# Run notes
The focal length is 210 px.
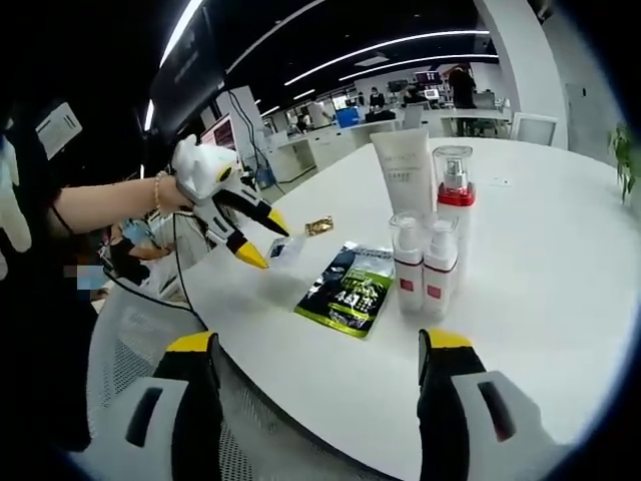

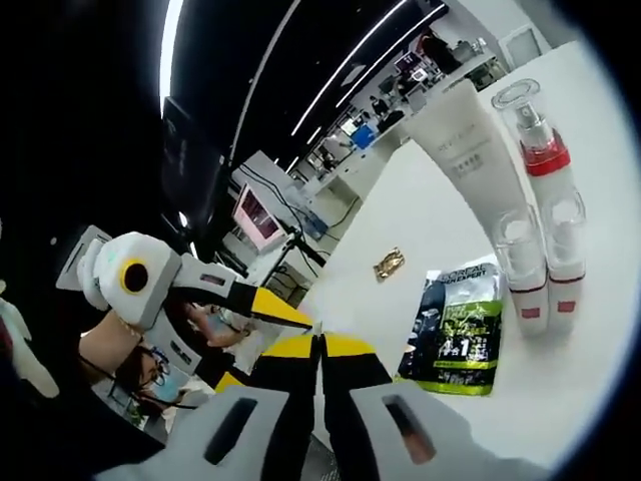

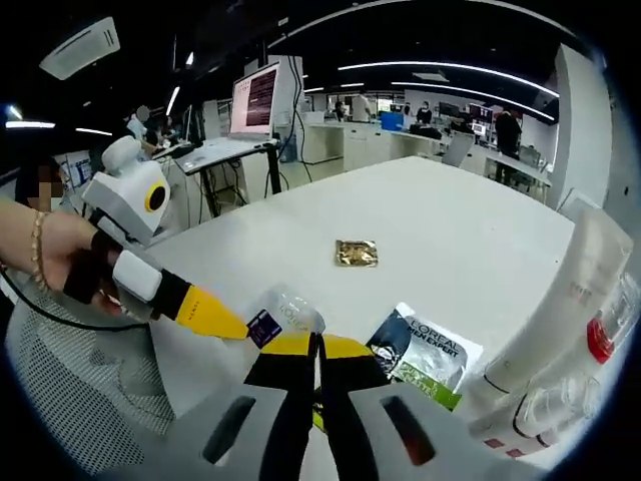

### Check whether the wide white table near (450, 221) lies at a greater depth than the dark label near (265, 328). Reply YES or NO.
YES

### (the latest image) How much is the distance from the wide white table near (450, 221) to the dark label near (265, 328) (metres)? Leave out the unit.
0.429

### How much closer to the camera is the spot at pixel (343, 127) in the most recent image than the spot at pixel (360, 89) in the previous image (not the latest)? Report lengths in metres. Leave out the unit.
1.924

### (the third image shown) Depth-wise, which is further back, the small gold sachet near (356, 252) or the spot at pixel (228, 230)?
spot at pixel (228, 230)

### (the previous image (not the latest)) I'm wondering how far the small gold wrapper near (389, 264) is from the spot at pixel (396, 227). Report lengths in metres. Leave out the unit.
0.121

